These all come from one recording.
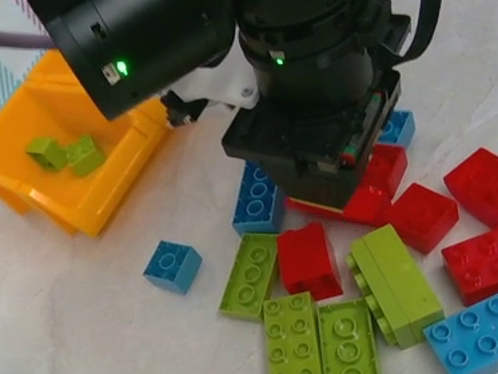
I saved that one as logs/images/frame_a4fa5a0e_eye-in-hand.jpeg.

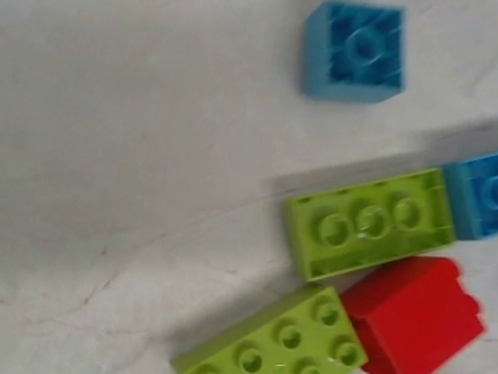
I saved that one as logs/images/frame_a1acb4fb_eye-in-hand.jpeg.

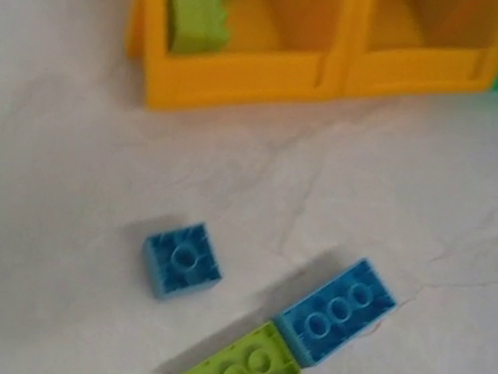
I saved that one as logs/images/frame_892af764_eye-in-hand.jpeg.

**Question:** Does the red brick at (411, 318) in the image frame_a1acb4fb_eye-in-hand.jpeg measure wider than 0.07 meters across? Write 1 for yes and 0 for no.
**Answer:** 0

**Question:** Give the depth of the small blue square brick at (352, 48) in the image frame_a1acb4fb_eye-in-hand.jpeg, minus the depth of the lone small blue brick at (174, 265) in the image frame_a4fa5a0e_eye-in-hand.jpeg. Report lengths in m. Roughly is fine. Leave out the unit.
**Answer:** -0.20

